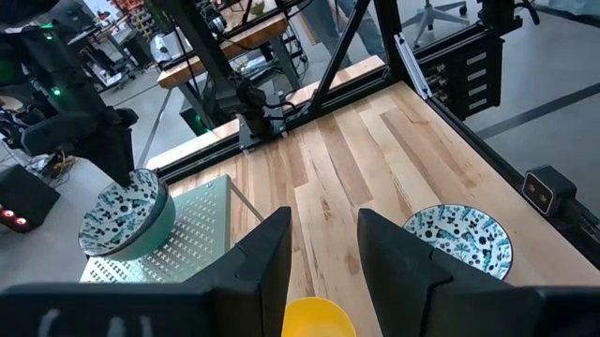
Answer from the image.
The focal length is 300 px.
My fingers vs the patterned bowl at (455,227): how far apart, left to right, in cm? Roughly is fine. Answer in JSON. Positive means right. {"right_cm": 19}
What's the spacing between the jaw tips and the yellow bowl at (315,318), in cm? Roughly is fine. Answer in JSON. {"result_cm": 34}
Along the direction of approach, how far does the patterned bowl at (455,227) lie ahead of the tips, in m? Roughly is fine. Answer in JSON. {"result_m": 0.26}
